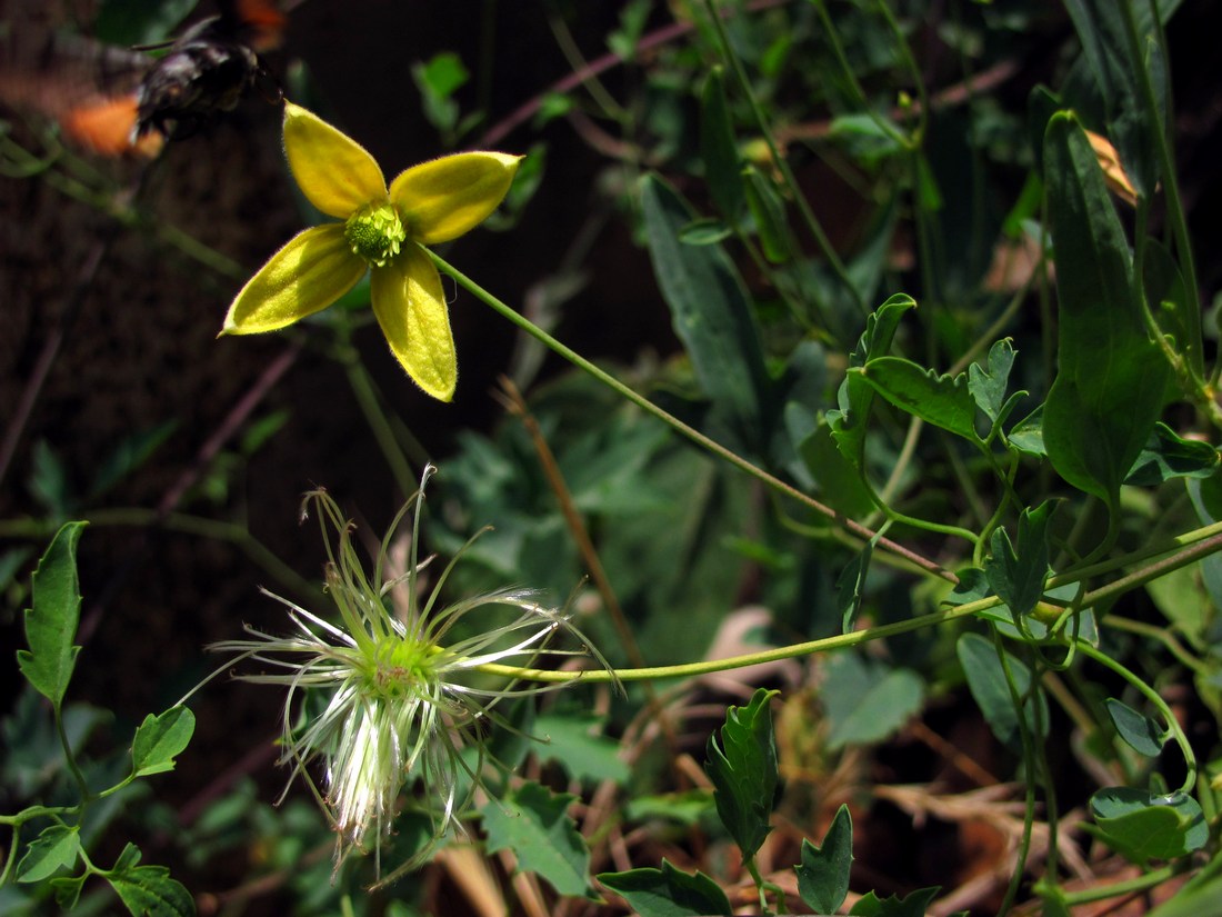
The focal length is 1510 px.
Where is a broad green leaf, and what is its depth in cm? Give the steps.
Pixel: (1095, 329)
Endpoints: (1070, 112), (1113, 509)
Apparent size = √((1113 - 1070)² + (509 - 112)²) = 399 px
Physical size ≈ 5.1 cm
Depth = focal length × physical size / apparent size = 1510 × 5.1 / 399 = 19.3 cm
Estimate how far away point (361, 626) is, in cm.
22.3
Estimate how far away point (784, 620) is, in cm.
31.0
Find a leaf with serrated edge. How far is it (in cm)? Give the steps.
Pixel: (53, 618)
Endpoints: (44, 696), (69, 522)
Apparent size = √((69 - 44)² + (696 - 522)²) = 176 px
Physical size ≈ 2.5 cm
Depth = focal length × physical size / apparent size = 1510 × 2.5 / 176 = 21.4 cm
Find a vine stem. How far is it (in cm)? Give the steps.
Pixel: (685, 429)
Endpoints: (426, 249), (957, 579)
Apparent size = √((957 - 426)² + (579 - 249)²) = 625 px
Physical size ≈ 8.9 cm
Depth = focal length × physical size / apparent size = 1510 × 8.9 / 625 = 21.5 cm
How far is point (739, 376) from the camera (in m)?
0.280
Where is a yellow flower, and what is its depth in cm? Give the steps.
Pixel: (373, 242)
Endpoints: (221, 332), (504, 155)
Apparent size = √((504 - 221)² + (332 - 155)²) = 334 px
Physical size ≈ 4.9 cm
Depth = focal length × physical size / apparent size = 1510 × 4.9 / 334 = 22.2 cm
